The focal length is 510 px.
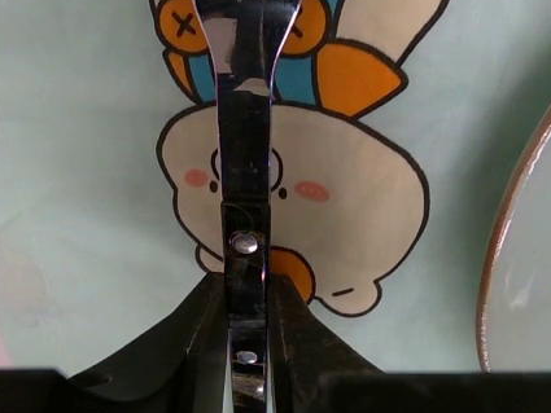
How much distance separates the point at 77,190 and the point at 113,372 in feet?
0.283

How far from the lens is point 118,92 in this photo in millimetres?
128

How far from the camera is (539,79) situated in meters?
0.104

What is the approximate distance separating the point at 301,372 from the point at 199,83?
75mm

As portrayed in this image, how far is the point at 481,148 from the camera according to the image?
11.4 centimetres

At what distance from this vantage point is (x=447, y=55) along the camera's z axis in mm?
105

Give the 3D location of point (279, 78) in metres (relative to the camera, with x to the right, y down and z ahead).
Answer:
(0.001, -0.029, 0.116)

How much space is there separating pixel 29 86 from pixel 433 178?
0.106 meters

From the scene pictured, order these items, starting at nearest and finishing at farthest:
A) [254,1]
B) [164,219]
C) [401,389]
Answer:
[401,389], [254,1], [164,219]

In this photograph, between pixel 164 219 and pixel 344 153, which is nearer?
pixel 344 153

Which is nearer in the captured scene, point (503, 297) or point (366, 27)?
point (366, 27)

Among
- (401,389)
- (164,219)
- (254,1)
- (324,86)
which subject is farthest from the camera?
(164,219)

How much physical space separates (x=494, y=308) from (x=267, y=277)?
6.1 centimetres

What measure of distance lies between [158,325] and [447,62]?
80 mm

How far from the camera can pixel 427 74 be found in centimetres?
10.8

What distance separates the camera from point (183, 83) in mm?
123

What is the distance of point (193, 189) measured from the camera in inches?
5.45

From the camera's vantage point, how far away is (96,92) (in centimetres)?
13.0

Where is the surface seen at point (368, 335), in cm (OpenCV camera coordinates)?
(2.8, 3.9, 15.1)

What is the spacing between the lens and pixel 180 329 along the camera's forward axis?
9.7 cm

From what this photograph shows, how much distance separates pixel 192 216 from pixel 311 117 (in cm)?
4.7

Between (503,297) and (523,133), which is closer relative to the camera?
(523,133)

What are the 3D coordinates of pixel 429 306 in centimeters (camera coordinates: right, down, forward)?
(4.3, 2.8, 14.0)
